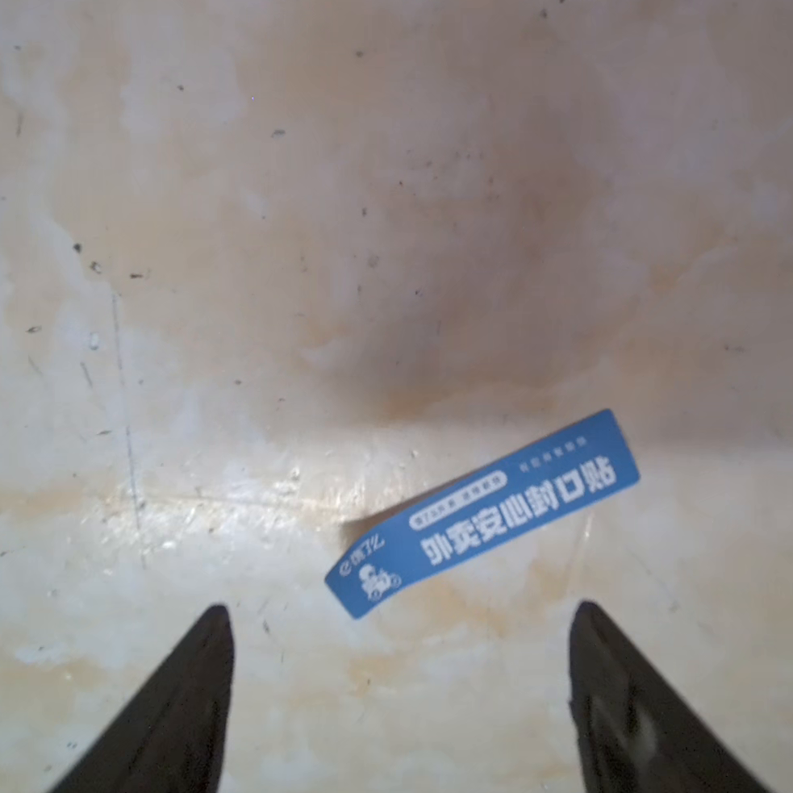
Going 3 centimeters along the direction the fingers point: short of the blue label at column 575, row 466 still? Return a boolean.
true

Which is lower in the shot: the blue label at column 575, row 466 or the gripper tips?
the gripper tips

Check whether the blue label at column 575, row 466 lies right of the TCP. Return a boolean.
true

